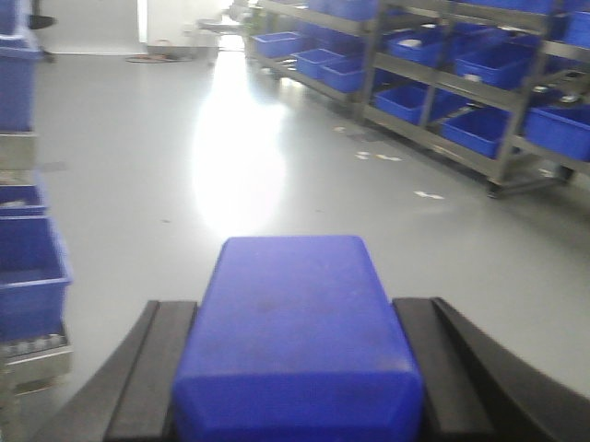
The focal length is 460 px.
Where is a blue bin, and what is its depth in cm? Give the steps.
Location: (33, 262)
Opposite edges: (35, 216), (35, 335)
Apparent size = 335 − 216 = 119 px
Physical size ≈ 32.2 cm
Depth = focal length × physical size / apparent size = 460 × 32.2 / 119 = 124.5 cm
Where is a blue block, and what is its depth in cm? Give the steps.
Location: (298, 354)
Opposite edges: (188, 338), (406, 338)
Apparent size = 406 − 188 = 218 px
Physical size ≈ 4.2 cm
Depth = focal length × physical size / apparent size = 460 × 4.2 / 218 = 8.9 cm
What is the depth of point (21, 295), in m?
1.04
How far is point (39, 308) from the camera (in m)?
1.09
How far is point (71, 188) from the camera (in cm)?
225.5
